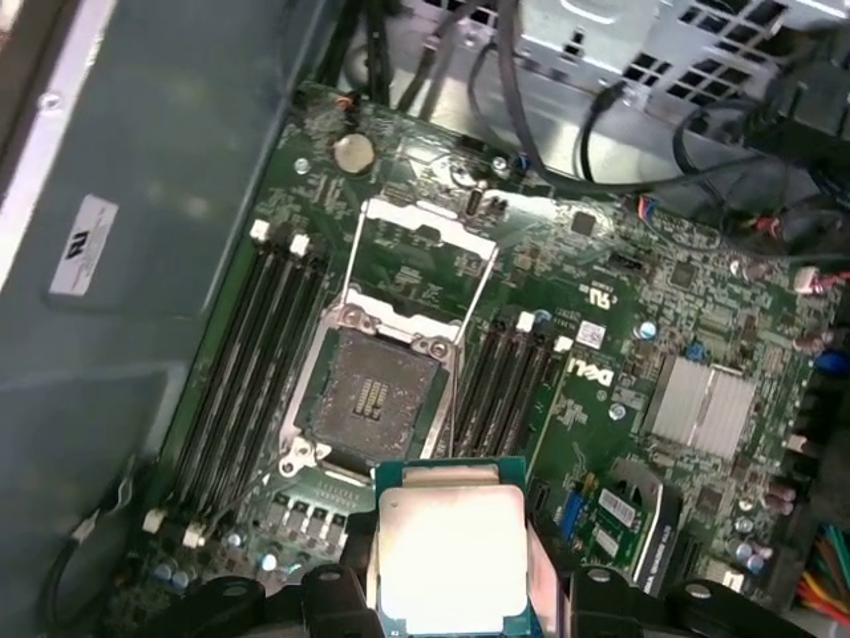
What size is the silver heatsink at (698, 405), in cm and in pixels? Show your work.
Real size ≈ 4.5 cm
Edges: (656, 390), (745, 422)
Size in the image = √((745 - 656)² + (422 - 390)²) = 95 px
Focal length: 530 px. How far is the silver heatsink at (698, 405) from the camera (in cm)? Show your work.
Distance from the camera = focal length · real size / size in the image = 530 · 4.5 / 95 = 25.1 cm
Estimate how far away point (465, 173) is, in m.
0.27
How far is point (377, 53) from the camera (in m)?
0.28
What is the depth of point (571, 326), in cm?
27.2
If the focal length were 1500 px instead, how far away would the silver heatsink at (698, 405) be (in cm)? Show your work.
Distance from the camera = focal length · real size / size in the image = 1500 · 4.5 / 95 = 71.1 cm
